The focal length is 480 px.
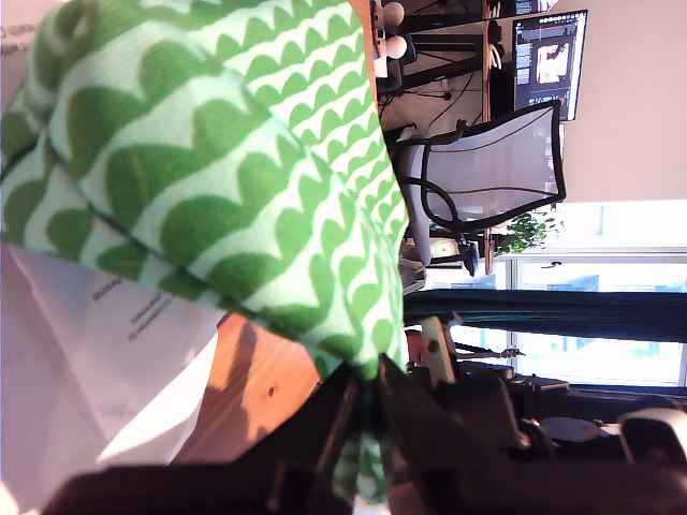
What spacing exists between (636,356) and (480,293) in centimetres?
148.3

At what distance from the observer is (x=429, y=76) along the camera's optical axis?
2995mm

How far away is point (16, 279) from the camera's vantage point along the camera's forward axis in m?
0.138

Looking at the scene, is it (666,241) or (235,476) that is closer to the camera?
(235,476)

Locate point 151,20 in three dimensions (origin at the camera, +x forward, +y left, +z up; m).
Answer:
(0.094, 0.038, 0.047)

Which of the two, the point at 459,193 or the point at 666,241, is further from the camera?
the point at 666,241

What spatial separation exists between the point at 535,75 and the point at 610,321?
150.3 centimetres

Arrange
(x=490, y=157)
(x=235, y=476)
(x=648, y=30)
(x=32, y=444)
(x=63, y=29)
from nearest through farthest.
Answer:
(x=235, y=476) → (x=63, y=29) → (x=32, y=444) → (x=490, y=157) → (x=648, y=30)

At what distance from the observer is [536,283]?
3.816 metres

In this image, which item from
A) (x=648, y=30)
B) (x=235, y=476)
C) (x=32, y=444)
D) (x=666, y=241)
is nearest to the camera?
(x=235, y=476)

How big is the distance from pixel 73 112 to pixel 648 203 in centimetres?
382.3

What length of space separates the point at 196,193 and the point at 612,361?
13.787ft

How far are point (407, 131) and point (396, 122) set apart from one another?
0.518ft

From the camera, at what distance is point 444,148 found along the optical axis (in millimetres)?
2092

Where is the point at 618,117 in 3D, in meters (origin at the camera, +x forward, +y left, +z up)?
(2.932, -1.609, 0.877)

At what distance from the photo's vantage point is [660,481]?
0.178 feet

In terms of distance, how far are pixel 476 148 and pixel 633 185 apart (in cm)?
160.4

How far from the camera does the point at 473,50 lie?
2.846 meters

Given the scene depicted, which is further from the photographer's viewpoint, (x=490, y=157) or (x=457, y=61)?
(x=457, y=61)

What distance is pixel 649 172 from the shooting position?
301.5 centimetres

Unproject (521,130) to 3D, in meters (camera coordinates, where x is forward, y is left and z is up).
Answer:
(1.999, -0.698, 0.546)

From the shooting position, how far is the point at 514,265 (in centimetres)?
379.3

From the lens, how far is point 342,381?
11.2cm
